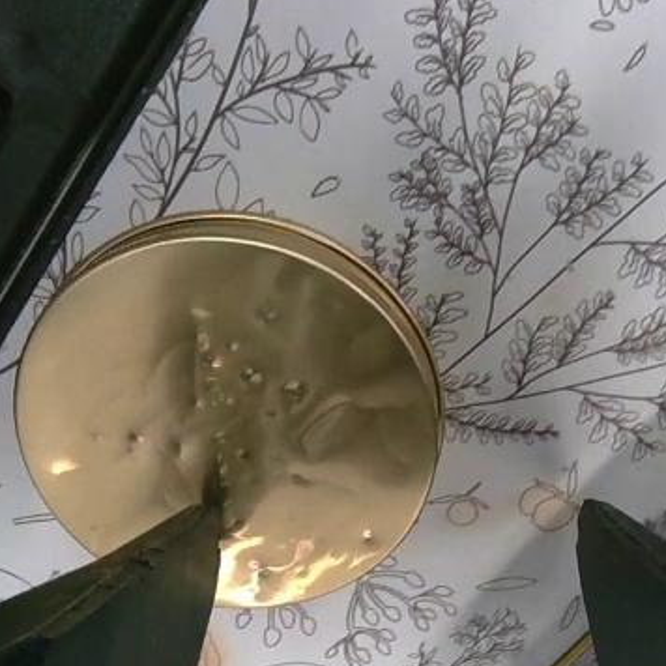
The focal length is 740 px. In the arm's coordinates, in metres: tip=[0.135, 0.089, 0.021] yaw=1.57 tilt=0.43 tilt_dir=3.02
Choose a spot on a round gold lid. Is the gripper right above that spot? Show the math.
Round gold lid: pixel (231, 348)
Going straight down, the gripper lands at: (397, 516)
Error right in the picture ≈ -0.030 m
Error up in the picture ≈ 0.037 m
Picture right, in the arm's axes = (cos(yaw), sin(yaw)) = (cos(1.57), sin(1.57)) = (0.001, 1.000)
Picture up, in the arm's axes = (-sin(yaw), cos(yaw)) = (-1.000, 0.001)
Move = error right × picture right + error up × picture up = -0.030 × (0.001, 1.000) + 0.037 × (-1.000, 0.001) = (-0.037, -0.030) m
Goal = tip + move = (0.135, 0.089) + (-0.037, -0.030) = (0.098, 0.059) m
Distance to move = √((-0.037)² + (-0.030)²) = 0.048 m
Lined up (within 0.02 m)? 0.048 ≥ 0.02, so no
